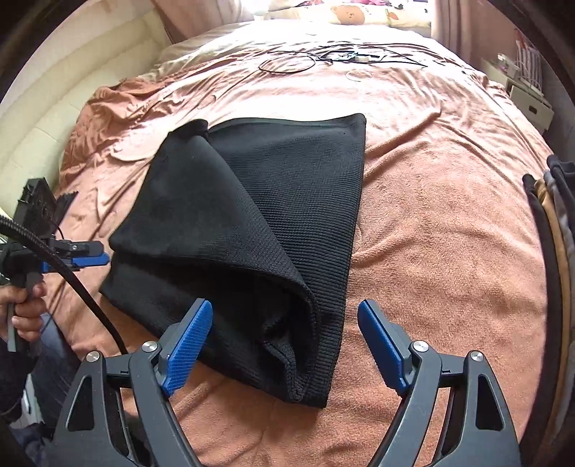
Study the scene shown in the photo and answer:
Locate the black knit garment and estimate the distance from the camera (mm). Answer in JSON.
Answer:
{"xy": [252, 230], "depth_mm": 182}

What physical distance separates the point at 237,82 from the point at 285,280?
58.3cm

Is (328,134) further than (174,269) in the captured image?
Yes

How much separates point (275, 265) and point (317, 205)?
85mm

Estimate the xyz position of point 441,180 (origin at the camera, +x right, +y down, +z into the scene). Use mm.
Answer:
(189, -78, 221)

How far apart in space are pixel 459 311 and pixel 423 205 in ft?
0.39

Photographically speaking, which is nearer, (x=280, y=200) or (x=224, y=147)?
(x=280, y=200)

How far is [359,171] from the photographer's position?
0.23 meters

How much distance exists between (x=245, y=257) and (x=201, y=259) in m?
0.04

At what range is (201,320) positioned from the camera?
107 millimetres

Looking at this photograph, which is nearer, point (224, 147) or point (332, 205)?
point (332, 205)

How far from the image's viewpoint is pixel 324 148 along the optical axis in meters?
0.26

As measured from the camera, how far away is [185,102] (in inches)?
20.74

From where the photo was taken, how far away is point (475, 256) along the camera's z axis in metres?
0.17

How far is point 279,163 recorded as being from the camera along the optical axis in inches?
10.03

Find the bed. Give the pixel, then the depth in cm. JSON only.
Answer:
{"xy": [431, 216], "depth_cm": 20.1}

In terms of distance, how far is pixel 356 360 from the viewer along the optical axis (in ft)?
0.51

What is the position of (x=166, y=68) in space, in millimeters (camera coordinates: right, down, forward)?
(-527, -777, 665)

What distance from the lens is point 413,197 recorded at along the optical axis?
21.8 cm
